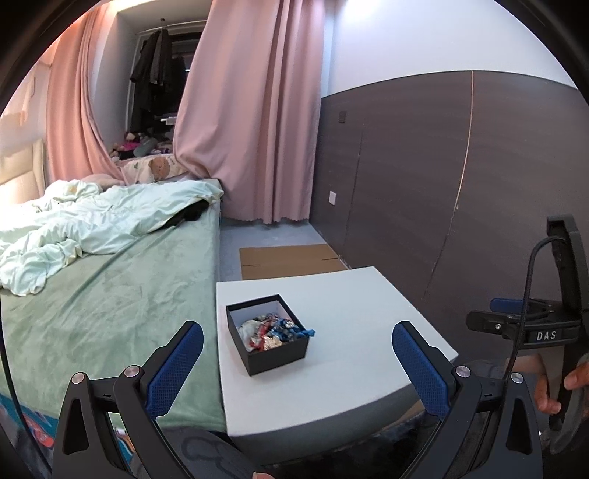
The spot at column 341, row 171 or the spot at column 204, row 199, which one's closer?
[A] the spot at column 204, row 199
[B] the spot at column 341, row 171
A
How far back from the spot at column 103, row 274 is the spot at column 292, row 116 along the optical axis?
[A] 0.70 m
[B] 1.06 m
B
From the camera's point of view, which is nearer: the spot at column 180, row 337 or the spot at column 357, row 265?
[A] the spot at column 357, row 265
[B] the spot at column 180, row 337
B
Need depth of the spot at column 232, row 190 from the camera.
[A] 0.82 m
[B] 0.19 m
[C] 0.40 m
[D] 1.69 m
D
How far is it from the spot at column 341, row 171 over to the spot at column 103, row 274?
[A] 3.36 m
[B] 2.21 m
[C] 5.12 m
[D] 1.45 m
D
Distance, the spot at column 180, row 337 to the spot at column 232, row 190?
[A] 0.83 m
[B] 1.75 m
B
